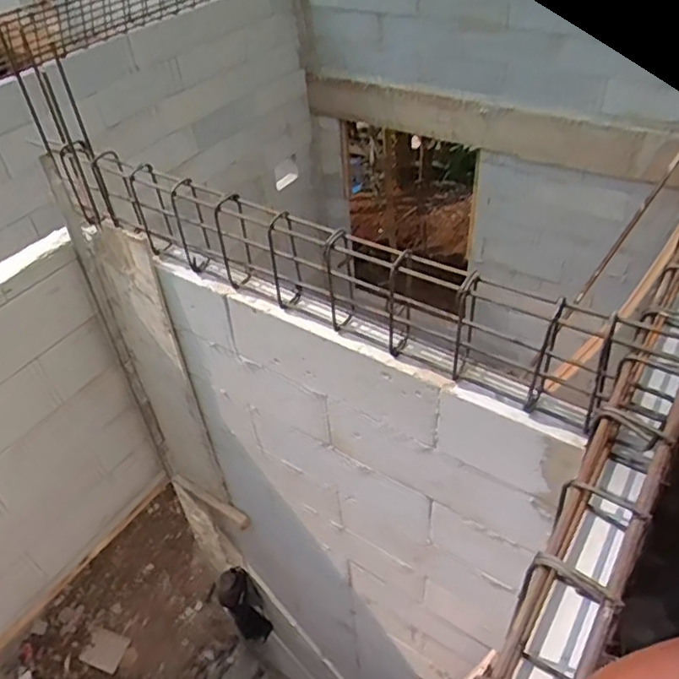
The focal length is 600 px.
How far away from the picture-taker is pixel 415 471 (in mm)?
1519

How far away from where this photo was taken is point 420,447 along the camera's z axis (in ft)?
4.715

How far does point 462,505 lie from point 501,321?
1.845ft

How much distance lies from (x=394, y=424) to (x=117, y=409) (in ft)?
4.331

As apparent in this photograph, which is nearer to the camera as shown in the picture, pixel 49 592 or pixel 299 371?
pixel 299 371

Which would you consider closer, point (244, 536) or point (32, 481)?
point (32, 481)

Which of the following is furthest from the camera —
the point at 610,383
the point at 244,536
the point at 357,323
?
the point at 244,536

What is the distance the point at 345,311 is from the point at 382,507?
2.119ft

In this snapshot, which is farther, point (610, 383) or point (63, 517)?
point (63, 517)

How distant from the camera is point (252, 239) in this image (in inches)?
60.11

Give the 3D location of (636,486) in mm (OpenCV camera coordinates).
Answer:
(552, 274, 1122)

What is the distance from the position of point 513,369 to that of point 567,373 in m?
0.109

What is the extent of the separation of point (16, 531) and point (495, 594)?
1586 mm

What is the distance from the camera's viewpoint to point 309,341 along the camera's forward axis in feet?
4.892

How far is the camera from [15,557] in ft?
6.845

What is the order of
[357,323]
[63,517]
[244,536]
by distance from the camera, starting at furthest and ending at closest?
1. [244,536]
2. [63,517]
3. [357,323]

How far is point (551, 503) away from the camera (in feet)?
4.253

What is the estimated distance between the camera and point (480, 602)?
174.5 cm

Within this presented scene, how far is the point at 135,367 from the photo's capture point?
7.487ft

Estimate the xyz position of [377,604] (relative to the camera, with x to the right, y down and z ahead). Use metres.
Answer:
(0.142, 0.978, 2.229)

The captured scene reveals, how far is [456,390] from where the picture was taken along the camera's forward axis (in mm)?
1268

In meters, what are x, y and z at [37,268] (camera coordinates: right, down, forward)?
(-0.927, -0.219, 1.853)

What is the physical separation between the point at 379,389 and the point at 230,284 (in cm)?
52.4
